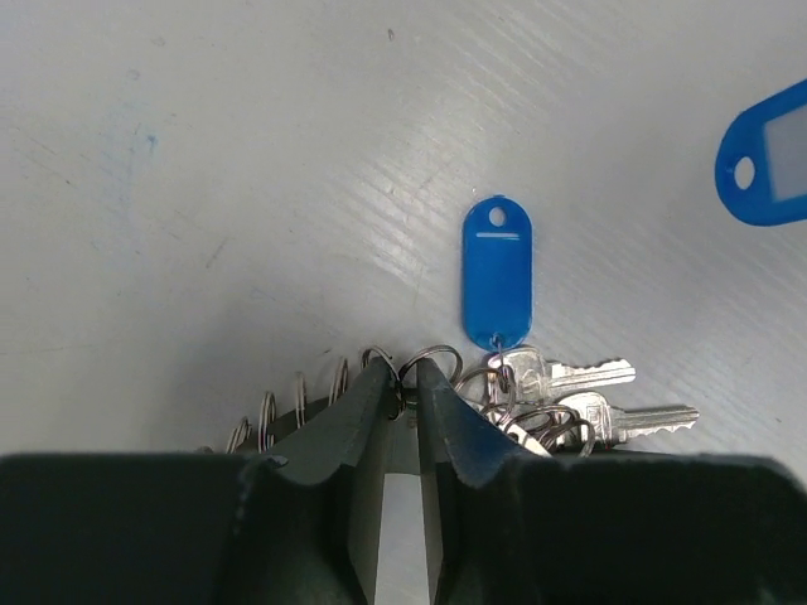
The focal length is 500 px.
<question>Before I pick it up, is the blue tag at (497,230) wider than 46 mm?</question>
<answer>no</answer>
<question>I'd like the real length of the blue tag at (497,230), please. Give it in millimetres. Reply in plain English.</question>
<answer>Roughly 47 mm.</answer>
